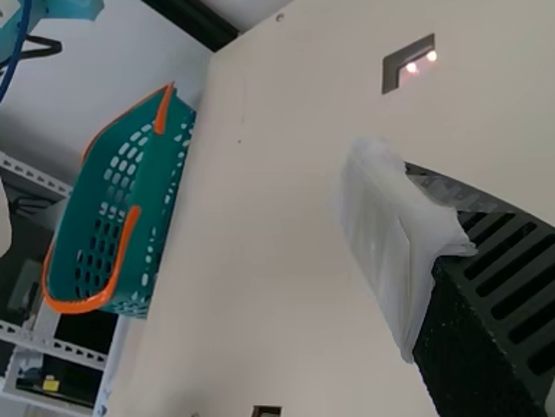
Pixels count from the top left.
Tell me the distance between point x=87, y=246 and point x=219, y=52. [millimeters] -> 411
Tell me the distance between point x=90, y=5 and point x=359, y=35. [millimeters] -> 316
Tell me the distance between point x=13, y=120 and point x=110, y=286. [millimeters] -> 770
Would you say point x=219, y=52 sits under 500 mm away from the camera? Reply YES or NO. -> NO
